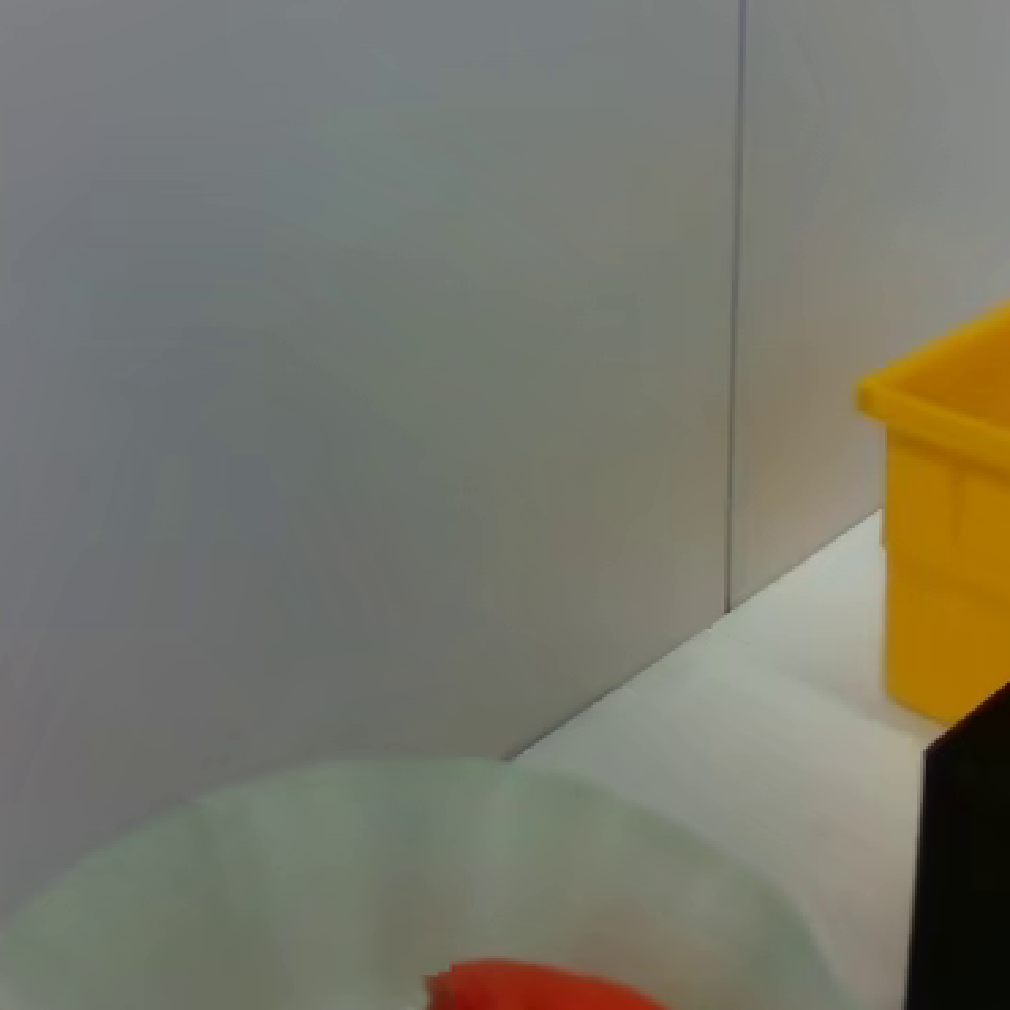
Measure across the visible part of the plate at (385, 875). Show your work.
Actual size ≈ 18.7 cm
Edges: (17, 911), (796, 911)
Apparent size = 796 - 17 = 779 px
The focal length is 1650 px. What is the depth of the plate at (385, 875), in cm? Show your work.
Depth = focal length * actual size / apparent size = 1650 * 18.7 / 779 = 39.6 cm
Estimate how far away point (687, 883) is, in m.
0.42
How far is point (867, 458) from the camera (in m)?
0.64
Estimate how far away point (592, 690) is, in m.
0.55
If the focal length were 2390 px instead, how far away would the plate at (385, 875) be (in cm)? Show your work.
Depth = focal length * actual size / apparent size = 2390 * 18.7 / 779 = 57.4 cm
